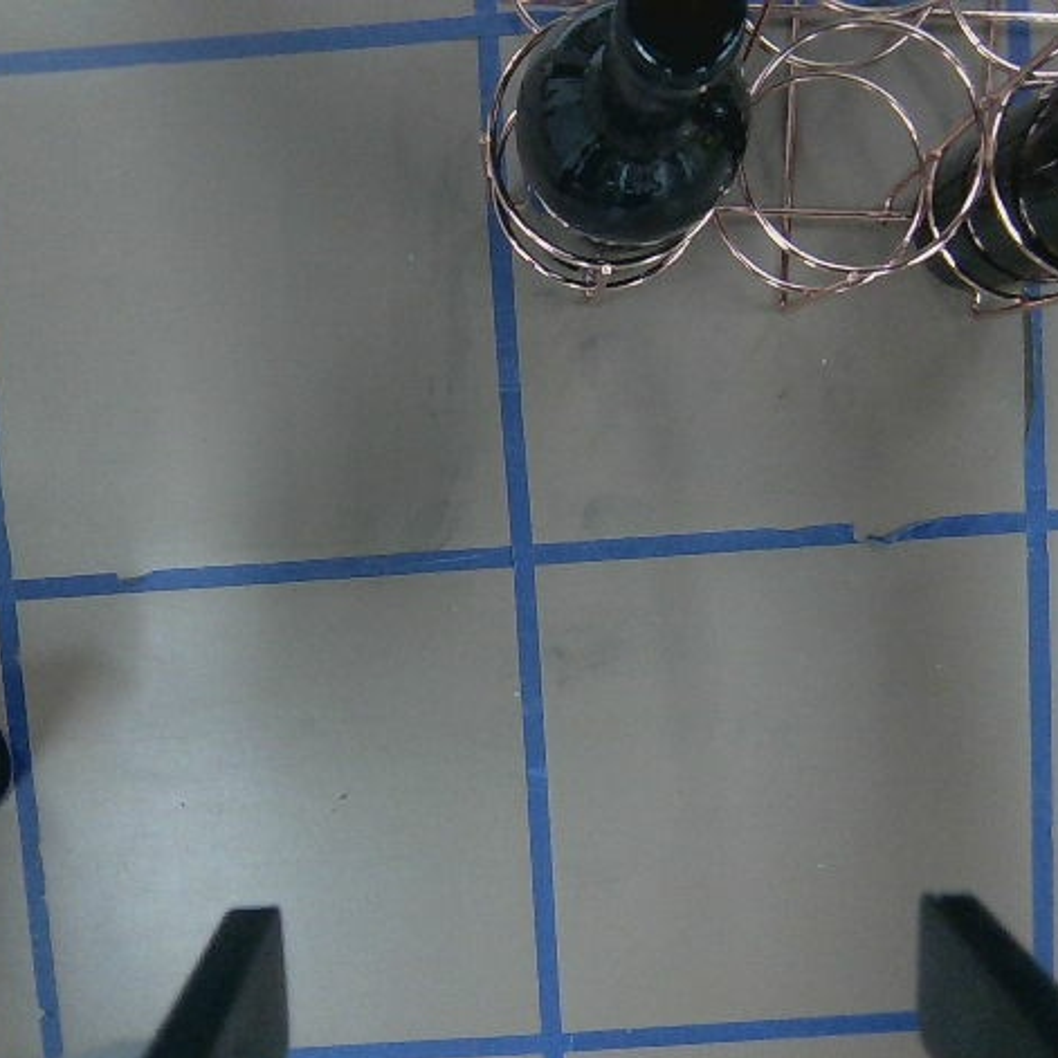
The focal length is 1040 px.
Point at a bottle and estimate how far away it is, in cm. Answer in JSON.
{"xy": [634, 90], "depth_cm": 24.5}
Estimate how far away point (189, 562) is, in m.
0.49
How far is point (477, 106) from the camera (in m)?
0.47
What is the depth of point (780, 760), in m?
0.49
